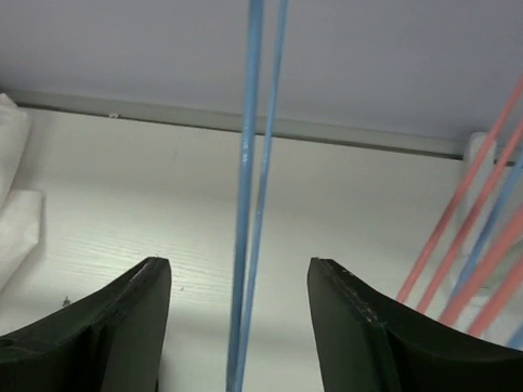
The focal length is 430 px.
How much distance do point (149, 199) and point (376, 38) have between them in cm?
32.6

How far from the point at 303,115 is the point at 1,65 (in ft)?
1.373

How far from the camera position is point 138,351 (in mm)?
104

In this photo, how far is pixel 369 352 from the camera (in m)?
0.080

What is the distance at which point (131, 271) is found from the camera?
0.396 ft

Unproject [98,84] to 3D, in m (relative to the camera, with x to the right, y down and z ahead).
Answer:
(-0.225, -0.154, 0.577)

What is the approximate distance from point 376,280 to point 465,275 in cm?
9.4

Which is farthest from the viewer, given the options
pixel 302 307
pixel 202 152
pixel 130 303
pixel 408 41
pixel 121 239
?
pixel 202 152

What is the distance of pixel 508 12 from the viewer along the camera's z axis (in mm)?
379

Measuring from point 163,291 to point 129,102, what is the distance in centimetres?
52.2

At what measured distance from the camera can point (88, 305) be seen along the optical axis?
0.309 ft

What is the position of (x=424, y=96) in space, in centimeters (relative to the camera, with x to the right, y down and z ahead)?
(18.7, -11.4, 50.3)

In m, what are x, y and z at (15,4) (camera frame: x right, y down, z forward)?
(-0.269, -0.209, 0.453)

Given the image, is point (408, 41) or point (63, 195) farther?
point (63, 195)

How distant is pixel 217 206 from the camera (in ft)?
1.775

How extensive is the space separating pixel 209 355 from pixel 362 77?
35.6 centimetres

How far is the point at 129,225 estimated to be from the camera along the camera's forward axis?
0.534 meters

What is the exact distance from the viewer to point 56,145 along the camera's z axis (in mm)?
577

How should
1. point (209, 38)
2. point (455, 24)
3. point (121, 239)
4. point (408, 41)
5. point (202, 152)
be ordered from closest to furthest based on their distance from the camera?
point (455, 24)
point (408, 41)
point (209, 38)
point (121, 239)
point (202, 152)

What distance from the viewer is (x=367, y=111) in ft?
1.791

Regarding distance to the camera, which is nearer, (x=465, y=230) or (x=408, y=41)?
(x=408, y=41)

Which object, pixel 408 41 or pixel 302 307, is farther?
pixel 302 307

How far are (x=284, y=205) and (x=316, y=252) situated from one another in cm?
7.2
